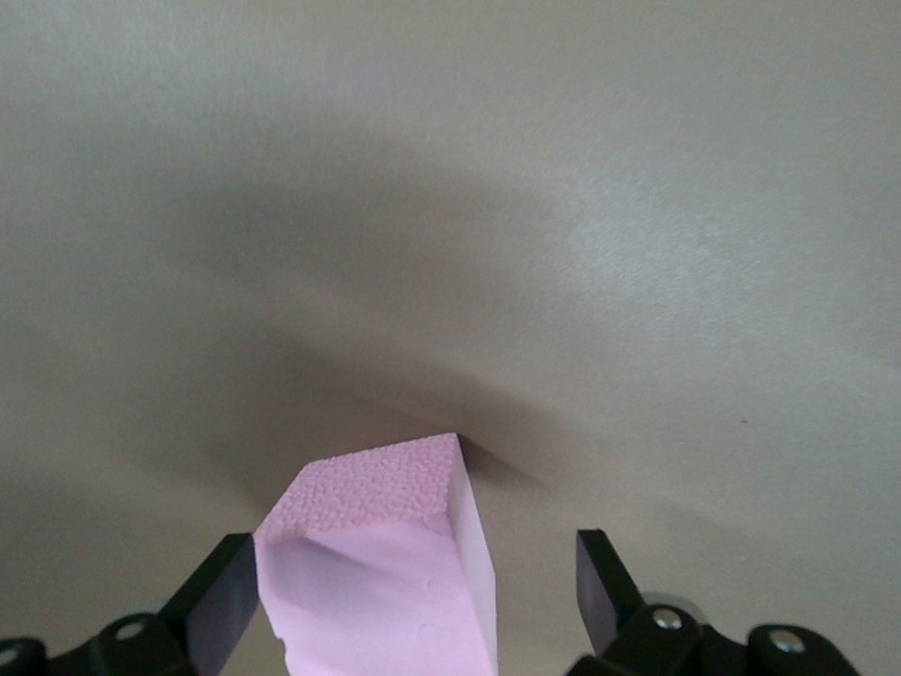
To reach the pink block, the hand has to go left.
